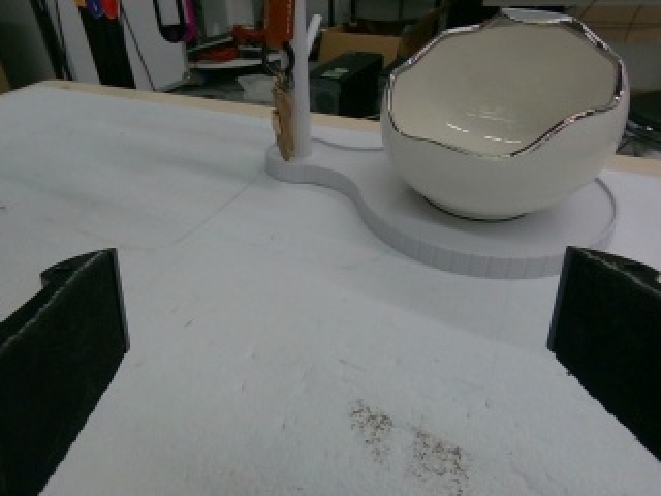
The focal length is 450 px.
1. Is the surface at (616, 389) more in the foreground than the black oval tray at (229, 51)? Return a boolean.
not in frame
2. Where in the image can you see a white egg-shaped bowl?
(500, 114)
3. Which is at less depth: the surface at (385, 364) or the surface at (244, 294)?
the surface at (385, 364)
